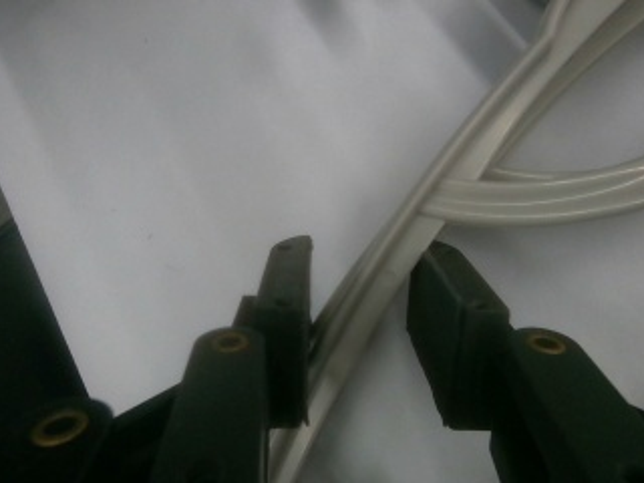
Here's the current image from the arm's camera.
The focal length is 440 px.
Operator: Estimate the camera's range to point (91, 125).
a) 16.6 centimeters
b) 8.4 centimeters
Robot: a
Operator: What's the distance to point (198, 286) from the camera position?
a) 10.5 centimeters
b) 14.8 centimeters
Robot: b
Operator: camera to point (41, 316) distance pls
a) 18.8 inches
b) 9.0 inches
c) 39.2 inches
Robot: b
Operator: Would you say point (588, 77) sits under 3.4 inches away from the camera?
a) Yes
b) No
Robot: b
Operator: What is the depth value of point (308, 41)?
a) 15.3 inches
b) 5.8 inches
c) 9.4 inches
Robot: b
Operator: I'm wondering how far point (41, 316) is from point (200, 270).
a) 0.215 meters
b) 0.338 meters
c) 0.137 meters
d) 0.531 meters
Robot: c
